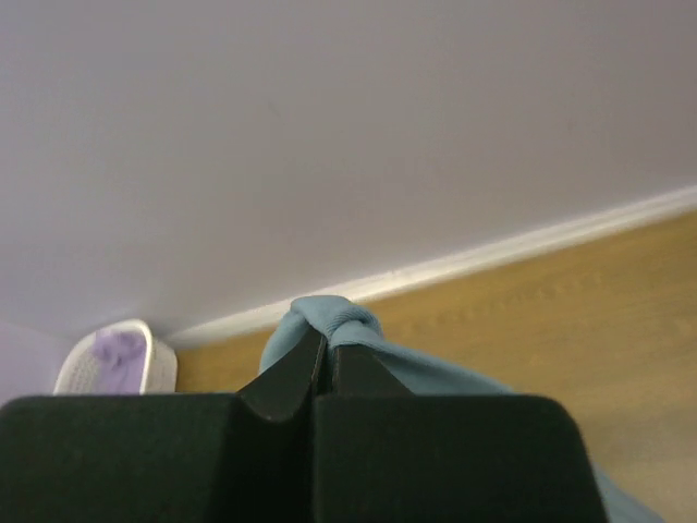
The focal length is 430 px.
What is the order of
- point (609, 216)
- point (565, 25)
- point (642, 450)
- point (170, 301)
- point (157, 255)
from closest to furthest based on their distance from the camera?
point (565, 25) < point (642, 450) < point (609, 216) < point (157, 255) < point (170, 301)

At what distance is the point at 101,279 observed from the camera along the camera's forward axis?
0.628 m

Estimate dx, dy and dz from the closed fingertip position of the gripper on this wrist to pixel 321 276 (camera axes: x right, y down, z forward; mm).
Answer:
(-39, -1, 501)

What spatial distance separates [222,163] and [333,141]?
0.390 feet

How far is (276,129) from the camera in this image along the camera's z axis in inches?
16.02

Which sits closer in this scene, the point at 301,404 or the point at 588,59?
the point at 301,404

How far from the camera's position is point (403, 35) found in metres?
0.334

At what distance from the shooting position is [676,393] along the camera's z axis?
418 mm

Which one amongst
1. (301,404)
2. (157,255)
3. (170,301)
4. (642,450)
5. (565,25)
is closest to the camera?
(301,404)

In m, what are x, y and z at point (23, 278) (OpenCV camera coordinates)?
(-0.478, 0.021, 0.615)

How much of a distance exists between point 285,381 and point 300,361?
0.52 inches

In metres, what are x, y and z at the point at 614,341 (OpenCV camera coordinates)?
(0.288, 0.085, 0.463)

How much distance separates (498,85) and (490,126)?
0.155 ft

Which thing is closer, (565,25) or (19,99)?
(565,25)

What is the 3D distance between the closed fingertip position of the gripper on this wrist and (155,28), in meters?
0.299

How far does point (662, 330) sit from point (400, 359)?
449mm

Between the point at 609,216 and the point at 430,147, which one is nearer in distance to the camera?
the point at 430,147

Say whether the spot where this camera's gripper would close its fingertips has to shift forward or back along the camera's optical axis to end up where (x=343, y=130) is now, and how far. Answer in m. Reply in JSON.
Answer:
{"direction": "forward", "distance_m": 0.263}

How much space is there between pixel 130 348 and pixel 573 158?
74.0cm

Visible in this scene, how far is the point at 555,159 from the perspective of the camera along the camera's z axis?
461 mm

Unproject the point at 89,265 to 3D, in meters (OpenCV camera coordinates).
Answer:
(-0.367, 0.002, 0.594)

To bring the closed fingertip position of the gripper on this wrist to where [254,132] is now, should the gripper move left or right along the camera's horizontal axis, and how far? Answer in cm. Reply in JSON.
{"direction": "left", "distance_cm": 8.7}

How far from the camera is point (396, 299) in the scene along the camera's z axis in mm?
614

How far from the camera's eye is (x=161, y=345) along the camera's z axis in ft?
2.381

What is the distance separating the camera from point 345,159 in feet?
1.466

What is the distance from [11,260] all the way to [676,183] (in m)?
0.857

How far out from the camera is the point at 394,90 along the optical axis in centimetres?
37.8
